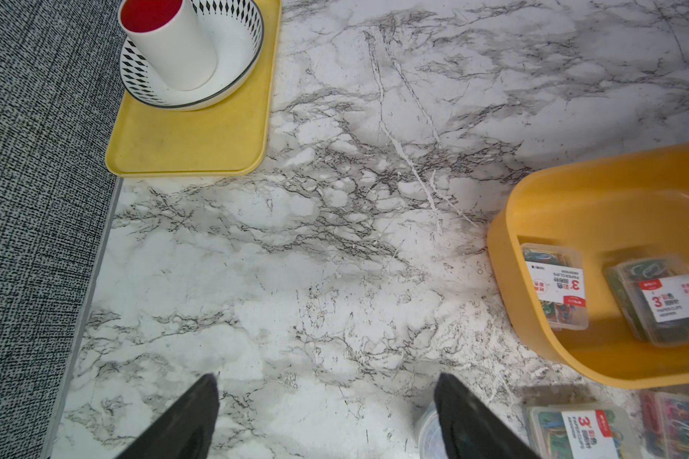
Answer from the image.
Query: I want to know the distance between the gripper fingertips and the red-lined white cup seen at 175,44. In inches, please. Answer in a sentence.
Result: The Euclidean distance from the gripper fingertips to the red-lined white cup seen at 175,44 is 15.0 in.
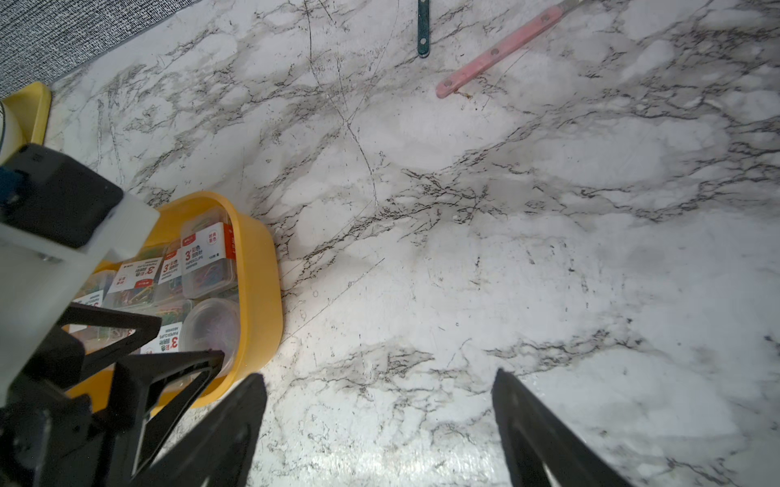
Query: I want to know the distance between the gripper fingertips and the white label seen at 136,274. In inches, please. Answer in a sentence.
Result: The Euclidean distance from the gripper fingertips to the white label seen at 136,274 is 12.2 in.
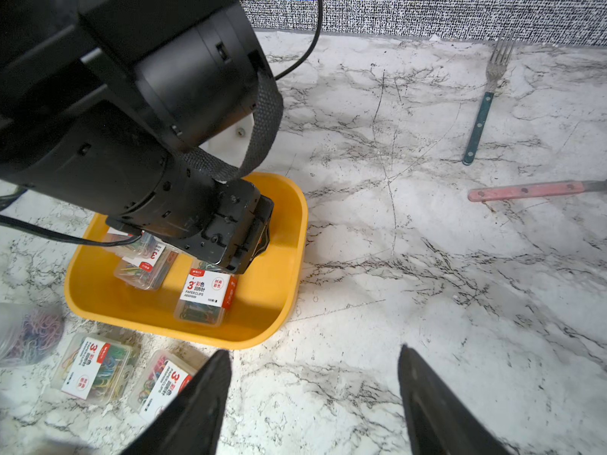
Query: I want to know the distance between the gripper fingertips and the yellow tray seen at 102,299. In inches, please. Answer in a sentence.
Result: The Euclidean distance from the gripper fingertips to the yellow tray seen at 102,299 is 11.9 in.
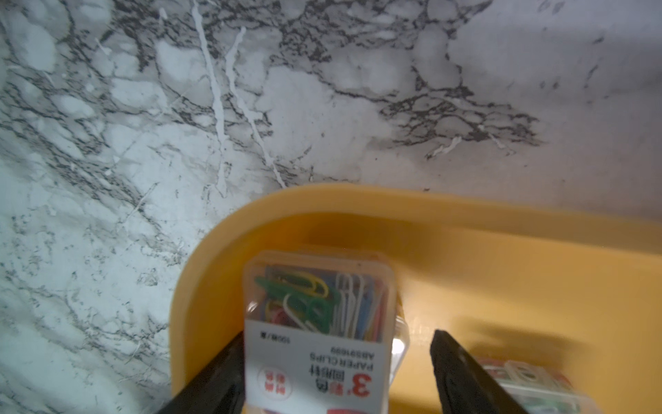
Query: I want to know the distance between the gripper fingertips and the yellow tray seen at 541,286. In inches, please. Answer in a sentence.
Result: The Euclidean distance from the gripper fingertips to the yellow tray seen at 541,286 is 3.7 in.
